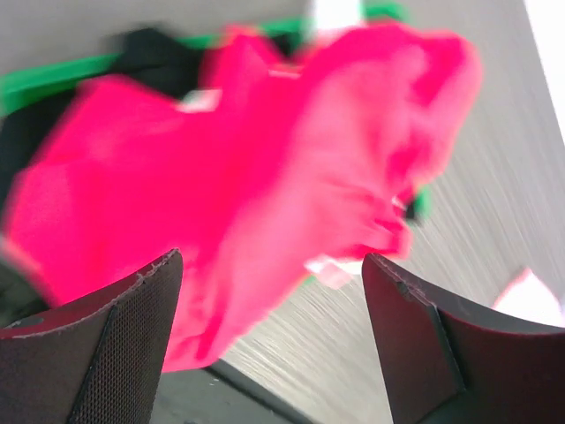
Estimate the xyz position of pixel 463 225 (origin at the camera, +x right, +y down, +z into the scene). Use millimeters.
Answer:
(301, 20, 578)

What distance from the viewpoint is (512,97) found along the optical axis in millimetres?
578

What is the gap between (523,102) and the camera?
0.596 metres

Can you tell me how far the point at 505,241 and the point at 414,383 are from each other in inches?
26.70

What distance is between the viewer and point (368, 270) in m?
0.139

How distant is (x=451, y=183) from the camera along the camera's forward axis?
54.2cm

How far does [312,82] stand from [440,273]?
453mm

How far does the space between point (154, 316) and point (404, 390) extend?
81mm

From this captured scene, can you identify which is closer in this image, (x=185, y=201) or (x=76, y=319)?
(x=76, y=319)

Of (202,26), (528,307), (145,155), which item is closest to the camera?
(145,155)

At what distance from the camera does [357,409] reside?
0.546 m

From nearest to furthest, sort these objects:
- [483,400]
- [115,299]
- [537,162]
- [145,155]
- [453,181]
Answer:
[483,400], [115,299], [145,155], [453,181], [537,162]

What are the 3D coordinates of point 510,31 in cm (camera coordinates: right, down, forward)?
(36.1, -29.0, 54.4)

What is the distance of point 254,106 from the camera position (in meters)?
0.242

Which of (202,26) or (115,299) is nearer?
(115,299)

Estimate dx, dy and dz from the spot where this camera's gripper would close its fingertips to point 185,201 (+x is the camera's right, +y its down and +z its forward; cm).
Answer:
(-6.5, -2.7, 9.4)

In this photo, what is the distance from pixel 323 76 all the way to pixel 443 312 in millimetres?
202

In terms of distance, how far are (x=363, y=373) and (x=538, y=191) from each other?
50.0 centimetres

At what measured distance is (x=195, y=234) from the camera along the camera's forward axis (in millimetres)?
243

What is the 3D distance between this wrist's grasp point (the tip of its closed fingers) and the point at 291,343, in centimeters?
34.0

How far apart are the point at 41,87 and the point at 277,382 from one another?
0.412 metres

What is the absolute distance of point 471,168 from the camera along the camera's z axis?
56.0 centimetres

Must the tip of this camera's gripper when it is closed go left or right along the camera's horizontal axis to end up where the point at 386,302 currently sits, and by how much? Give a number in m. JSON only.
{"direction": "right", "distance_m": 0.038}

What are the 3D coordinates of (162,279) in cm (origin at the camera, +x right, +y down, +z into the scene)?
(-4.2, 2.3, 12.0)

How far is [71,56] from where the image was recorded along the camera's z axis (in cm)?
27.7

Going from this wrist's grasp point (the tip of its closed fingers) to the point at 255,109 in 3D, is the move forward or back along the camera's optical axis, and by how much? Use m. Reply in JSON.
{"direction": "forward", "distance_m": 0.092}

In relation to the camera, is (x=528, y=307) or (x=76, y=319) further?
(x=528, y=307)
